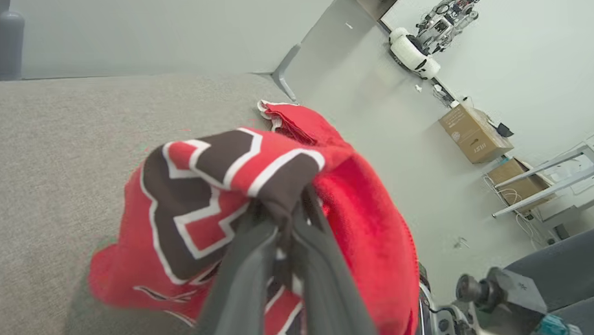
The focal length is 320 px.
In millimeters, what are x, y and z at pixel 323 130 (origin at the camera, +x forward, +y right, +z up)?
(540, 45, 63)

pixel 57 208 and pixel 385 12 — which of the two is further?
pixel 385 12

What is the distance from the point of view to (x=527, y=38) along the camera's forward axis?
3111 mm

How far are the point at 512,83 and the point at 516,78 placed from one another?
4.9cm

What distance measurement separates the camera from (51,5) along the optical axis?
1.690ft

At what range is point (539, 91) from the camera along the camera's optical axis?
3.19 meters

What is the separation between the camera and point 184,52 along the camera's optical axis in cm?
86.1

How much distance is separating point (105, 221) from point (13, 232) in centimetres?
6.6

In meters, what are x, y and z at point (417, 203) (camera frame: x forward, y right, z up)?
(1.877, 0.691, -0.210)

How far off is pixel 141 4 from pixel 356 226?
2.432 ft

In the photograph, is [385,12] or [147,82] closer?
[147,82]

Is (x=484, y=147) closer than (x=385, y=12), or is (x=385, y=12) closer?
(x=484, y=147)

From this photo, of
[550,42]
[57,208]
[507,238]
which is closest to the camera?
[57,208]

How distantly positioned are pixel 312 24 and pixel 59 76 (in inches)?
34.20

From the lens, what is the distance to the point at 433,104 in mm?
3348

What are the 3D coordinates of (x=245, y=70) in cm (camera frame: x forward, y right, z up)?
(115.6, -19.1, 35.8)

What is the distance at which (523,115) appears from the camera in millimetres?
3320

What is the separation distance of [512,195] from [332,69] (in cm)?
186.8

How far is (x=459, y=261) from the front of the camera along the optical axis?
5.853 feet

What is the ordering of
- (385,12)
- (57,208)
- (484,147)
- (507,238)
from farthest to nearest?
1. (385,12)
2. (484,147)
3. (507,238)
4. (57,208)

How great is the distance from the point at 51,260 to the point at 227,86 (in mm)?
391

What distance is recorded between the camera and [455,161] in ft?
8.99

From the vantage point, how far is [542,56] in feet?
10.16
